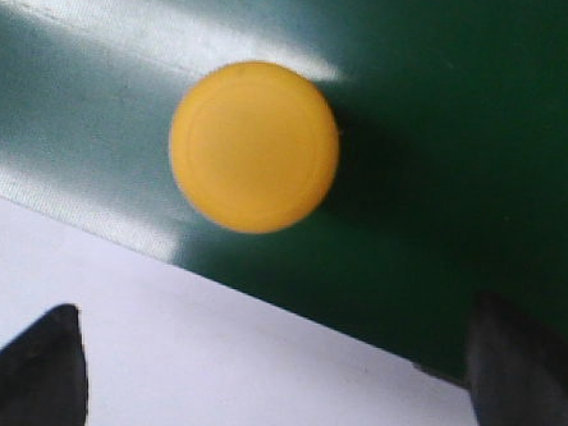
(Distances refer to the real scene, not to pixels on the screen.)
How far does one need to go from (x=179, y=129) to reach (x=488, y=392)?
3.22 inches

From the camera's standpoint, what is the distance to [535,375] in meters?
0.091

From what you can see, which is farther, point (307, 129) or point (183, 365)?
point (183, 365)

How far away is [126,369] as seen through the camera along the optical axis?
0.984 ft

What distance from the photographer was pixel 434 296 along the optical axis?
21.6 centimetres

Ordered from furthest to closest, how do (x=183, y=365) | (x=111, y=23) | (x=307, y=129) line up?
(x=183, y=365), (x=111, y=23), (x=307, y=129)

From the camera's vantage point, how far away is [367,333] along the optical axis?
0.718ft

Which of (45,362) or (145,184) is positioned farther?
(145,184)

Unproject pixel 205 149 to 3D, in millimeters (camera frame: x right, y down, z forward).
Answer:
(-17, -14, 139)

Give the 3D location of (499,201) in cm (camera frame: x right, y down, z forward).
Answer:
(7.1, -0.4, 20.9)

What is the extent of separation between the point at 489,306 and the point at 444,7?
12.4 centimetres

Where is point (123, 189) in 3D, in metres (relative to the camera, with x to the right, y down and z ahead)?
(-0.055, -0.008, 0.213)

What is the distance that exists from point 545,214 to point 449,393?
0.119m

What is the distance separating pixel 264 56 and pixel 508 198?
0.304 feet

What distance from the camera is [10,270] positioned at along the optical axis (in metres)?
0.296

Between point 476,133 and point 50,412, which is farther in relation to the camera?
point 476,133

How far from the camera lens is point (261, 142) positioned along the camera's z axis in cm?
13.7

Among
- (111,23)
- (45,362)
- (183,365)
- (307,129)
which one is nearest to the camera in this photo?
(45,362)

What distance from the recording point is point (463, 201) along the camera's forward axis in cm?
21.0

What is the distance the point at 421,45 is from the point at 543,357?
0.438 feet

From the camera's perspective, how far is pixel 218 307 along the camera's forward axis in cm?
29.4

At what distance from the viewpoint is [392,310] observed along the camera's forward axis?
0.217 meters

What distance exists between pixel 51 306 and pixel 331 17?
190 mm
